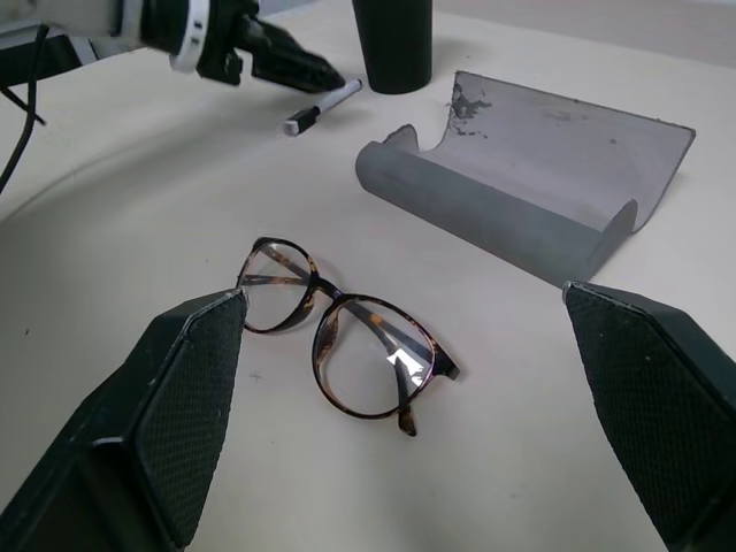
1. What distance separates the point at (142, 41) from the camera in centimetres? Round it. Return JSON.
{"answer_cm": 30}
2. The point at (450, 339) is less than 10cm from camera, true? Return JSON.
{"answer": false}
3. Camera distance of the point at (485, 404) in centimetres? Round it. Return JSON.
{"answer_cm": 18}
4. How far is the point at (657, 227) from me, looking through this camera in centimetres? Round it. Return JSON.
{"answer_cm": 24}
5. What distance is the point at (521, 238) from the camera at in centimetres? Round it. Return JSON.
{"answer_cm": 23}
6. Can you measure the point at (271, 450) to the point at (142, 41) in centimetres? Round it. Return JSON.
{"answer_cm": 28}
